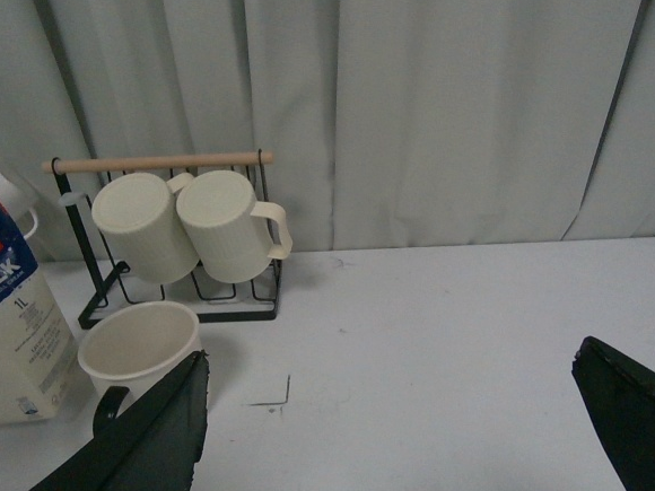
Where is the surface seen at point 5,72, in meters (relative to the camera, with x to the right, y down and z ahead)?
(-0.340, -0.183, 0.481)

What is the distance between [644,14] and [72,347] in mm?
648

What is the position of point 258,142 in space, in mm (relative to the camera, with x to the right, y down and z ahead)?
(-80, -118, 521)

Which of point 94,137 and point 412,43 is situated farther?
point 94,137

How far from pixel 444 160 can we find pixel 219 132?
0.270 m

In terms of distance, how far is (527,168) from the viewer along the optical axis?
558mm

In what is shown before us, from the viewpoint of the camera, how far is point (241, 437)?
14.92 inches

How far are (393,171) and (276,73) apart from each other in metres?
0.180

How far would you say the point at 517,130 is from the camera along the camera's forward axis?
52.7 centimetres

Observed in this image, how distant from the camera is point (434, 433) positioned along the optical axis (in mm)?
375

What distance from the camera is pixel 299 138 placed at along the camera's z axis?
532 millimetres

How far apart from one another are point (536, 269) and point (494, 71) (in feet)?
0.848

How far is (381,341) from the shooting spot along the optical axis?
0.475 m

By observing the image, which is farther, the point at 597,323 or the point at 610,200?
the point at 610,200

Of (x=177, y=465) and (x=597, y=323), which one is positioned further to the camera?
(x=597, y=323)

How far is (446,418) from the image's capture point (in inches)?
15.27

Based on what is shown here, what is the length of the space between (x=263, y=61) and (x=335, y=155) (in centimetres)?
13.4

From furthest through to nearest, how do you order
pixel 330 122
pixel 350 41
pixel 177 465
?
1. pixel 330 122
2. pixel 350 41
3. pixel 177 465

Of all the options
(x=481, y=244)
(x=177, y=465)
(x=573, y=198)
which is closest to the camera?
(x=177, y=465)

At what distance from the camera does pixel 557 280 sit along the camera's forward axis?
0.560 meters

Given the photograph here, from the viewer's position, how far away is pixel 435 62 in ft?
1.576

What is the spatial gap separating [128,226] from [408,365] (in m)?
0.298

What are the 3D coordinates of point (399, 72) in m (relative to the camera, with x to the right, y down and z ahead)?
(0.077, -0.186, 0.485)
